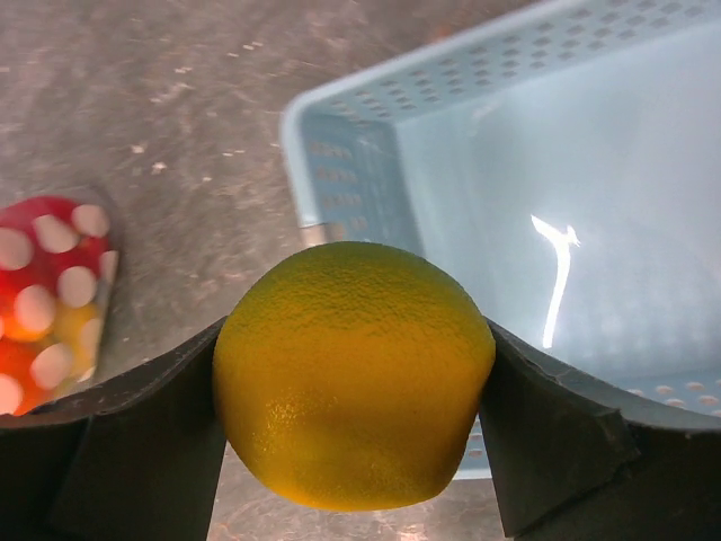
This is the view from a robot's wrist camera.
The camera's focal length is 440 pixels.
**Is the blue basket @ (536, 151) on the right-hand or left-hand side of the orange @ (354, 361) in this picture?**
right

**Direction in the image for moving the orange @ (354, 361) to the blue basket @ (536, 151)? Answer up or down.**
up

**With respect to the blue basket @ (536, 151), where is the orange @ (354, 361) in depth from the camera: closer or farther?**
closer

